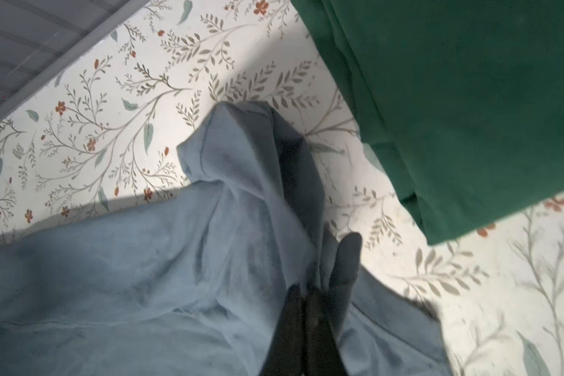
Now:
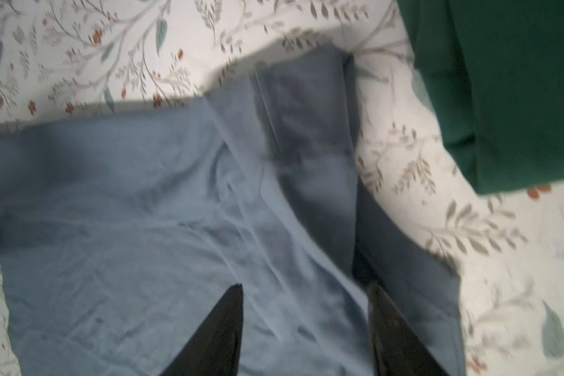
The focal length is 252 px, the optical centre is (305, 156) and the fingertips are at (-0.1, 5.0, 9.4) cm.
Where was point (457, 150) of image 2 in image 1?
[410, 205]
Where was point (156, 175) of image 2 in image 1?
[150, 265]
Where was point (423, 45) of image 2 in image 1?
[362, 124]
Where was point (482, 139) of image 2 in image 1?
[421, 197]
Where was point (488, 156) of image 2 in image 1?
[428, 212]
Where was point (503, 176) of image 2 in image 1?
[443, 228]
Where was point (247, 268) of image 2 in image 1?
[243, 343]
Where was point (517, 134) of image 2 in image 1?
[444, 191]
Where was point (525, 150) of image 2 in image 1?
[453, 203]
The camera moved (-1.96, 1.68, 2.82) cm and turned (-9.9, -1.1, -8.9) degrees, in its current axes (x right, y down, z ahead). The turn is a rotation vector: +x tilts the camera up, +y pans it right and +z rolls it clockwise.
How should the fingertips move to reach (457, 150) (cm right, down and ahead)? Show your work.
Same point in image 1: (410, 205)
Lens distortion: small
Without the rotation = (410, 205) rotated by (9.9, 1.1, 8.9) degrees = (408, 177)
Shift in x = 408 - 457 = -49 px
Pixels from centre = 408 - 305 = 103 px
Depth = (focal length * move right - pixels from centre * move ahead) / shift = (252 * (-1.96) - 103 * 2.82) / (-49) = (-493.92 - 290.46) / (-49) = -784.38 / (-49) = 16.0 cm
Right of the camera = (x - centre x) * depth / focal length = (457 - 305) * 16.0 / 252 = 9.7 cm
Down from the camera = (y - centre y) * depth / focal length = (150 - 156) * 16.0 / 252 = -0.4 cm
From the fingertips = (right, down, depth) - fingertips = (9.7, -0.4, 16.0) - (-0.1, 5.0, 9.4) = (9.8, -5.4, 6.6) cm
Between the fingers? no
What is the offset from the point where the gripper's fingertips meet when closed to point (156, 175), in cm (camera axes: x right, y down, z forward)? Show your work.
Same point in image 1: (150, 265)
Lens distortion: small, but non-square pixels can throw off triangulation
Depth by eye ~ 25.2 cm
Right of the camera = (x - centre x) * depth / focal length = (156 - 305) * 25.2 / 252 = -14.9 cm
Down from the camera = (y - centre y) * depth / focal length = (175 - 156) * 25.2 / 252 = 1.9 cm
From the fingertips = (right, down, depth) - fingertips = (-14.9, 1.9, 25.2) - (-0.1, 5.0, 9.4) = (-14.8, -3.1, 15.8) cm
Between the fingers? no
